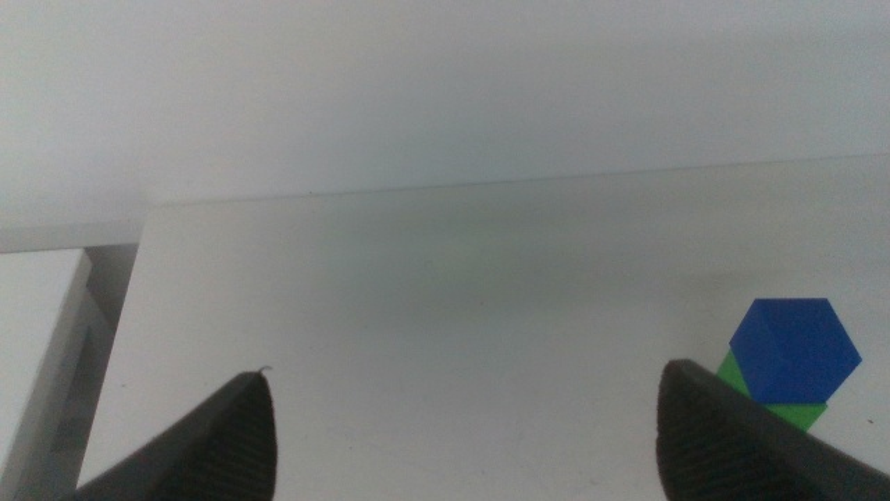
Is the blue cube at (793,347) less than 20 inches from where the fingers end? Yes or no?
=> Yes.
